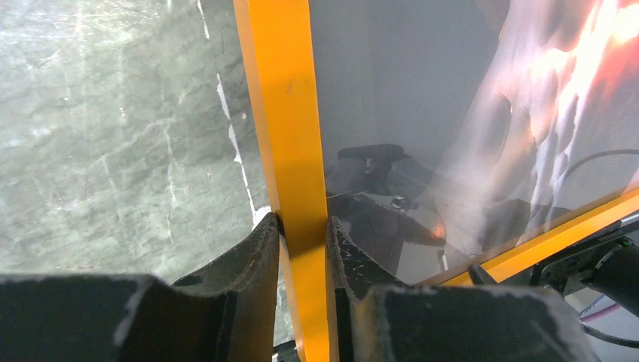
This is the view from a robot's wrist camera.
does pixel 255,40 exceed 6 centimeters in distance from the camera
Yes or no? yes
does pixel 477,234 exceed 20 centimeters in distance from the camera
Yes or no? yes
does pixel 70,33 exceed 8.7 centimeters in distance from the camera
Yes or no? yes
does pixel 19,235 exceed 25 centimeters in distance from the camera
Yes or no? no
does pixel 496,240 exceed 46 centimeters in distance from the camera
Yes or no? no
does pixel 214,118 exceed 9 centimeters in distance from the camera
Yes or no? yes
